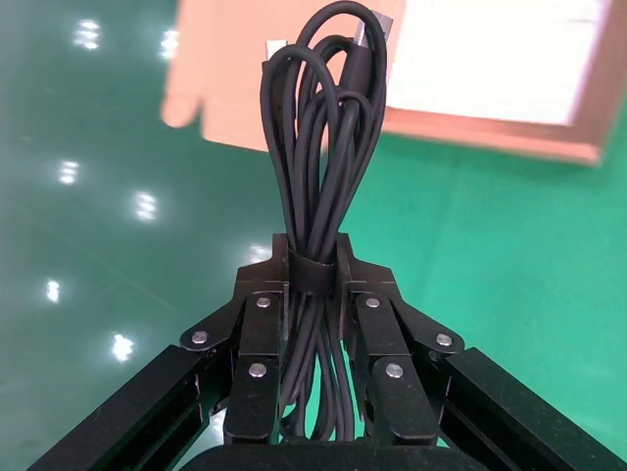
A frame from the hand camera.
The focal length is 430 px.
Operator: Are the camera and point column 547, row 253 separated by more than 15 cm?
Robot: yes
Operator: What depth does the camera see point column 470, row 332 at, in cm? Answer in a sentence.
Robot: It's roughly 36.8 cm from the lens.
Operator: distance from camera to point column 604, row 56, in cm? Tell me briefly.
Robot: About 30.6 cm.
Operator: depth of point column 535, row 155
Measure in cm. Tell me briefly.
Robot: 33.2 cm or so.
